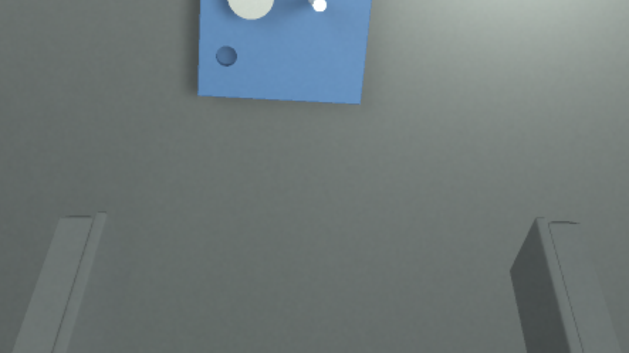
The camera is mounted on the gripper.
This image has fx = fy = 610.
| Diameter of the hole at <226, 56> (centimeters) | 1.2 centimeters |
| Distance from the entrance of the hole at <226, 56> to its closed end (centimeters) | 0.7 centimeters |
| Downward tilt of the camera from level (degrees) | 66° |
